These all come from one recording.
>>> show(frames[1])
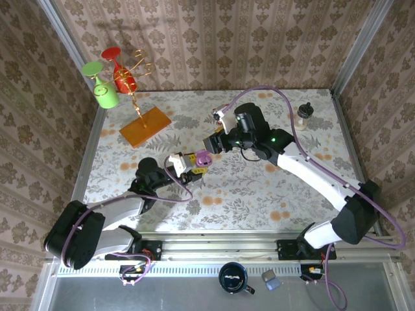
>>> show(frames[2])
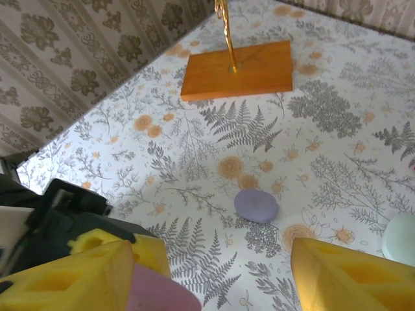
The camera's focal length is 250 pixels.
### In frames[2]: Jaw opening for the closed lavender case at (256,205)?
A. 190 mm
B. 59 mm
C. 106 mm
B. 59 mm

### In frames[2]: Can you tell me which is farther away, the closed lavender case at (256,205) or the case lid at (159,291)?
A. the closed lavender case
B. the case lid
A. the closed lavender case

